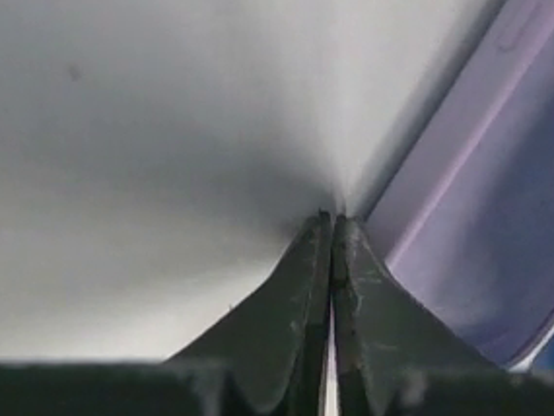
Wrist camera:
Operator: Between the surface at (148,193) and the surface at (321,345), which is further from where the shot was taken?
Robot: surface at (148,193)
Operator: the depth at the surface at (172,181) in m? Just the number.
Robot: 0.122
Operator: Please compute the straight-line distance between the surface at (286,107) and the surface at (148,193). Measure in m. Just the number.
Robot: 0.026
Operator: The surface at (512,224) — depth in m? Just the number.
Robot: 0.169
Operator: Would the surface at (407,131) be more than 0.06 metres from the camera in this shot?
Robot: Yes.
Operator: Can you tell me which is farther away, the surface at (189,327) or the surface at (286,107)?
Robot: surface at (189,327)
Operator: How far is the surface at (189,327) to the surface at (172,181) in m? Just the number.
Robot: 0.037
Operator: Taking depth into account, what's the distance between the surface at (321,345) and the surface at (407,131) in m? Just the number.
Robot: 0.055
